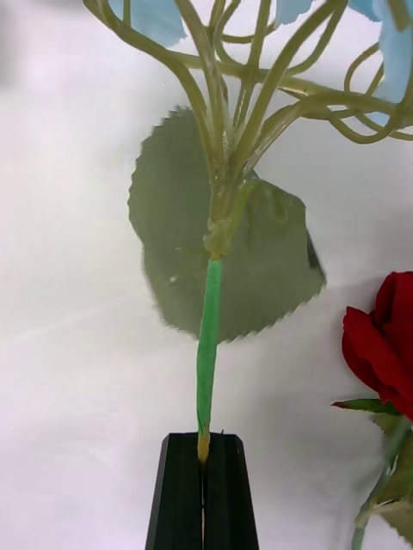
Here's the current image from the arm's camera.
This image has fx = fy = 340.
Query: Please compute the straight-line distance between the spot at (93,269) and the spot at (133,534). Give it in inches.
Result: 6.4 inches
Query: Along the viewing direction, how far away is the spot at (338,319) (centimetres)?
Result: 17.9 centimetres
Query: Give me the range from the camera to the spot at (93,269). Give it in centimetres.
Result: 17.2 centimetres
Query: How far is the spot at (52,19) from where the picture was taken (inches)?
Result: 5.9 inches
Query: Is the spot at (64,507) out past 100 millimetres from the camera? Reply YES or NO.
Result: YES
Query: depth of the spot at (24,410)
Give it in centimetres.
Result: 18.5 centimetres
